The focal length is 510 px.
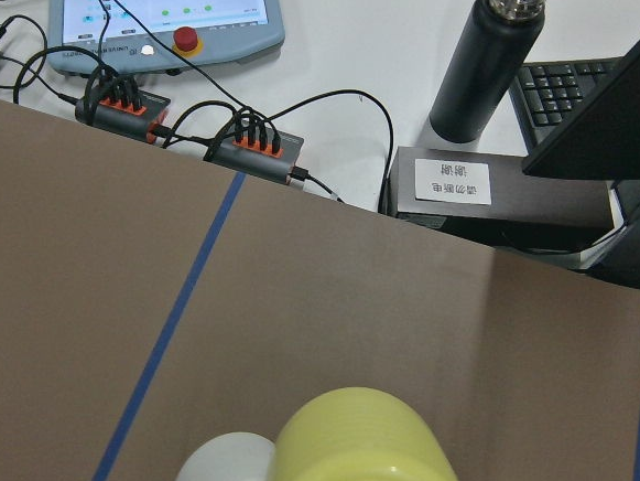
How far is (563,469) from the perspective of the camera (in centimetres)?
40.2

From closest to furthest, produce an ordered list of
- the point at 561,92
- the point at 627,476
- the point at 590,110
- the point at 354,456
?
the point at 354,456, the point at 590,110, the point at 627,476, the point at 561,92

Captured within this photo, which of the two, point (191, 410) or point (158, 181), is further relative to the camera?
point (158, 181)

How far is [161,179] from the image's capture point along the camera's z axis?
0.48 m

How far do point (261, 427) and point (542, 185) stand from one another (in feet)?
1.23

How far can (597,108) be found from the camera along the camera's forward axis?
367 mm

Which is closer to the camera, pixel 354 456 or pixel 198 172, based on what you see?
pixel 354 456

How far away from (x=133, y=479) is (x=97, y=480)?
2.7cm

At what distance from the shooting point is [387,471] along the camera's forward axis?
14.6 cm

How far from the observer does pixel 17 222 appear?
461mm

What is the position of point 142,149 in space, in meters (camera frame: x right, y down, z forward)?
(-0.173, -0.089, 0.496)

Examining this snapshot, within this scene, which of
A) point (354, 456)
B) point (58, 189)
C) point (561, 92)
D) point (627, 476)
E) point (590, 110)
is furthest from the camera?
point (561, 92)

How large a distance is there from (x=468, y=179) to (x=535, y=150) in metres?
0.10

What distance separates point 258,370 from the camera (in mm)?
421

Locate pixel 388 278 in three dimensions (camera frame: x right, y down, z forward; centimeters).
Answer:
(6.1, 3.4, 45.7)

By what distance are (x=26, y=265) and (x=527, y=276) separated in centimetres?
44.5

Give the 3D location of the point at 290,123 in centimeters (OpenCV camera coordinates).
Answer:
(-3.7, -14.8, 63.9)

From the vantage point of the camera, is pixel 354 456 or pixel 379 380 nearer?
pixel 354 456

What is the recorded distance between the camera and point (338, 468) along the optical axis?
148 millimetres

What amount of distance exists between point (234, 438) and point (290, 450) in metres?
0.16

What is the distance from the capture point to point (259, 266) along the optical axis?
456 mm

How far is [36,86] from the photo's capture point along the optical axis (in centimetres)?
63.6

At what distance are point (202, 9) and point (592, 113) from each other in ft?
1.67
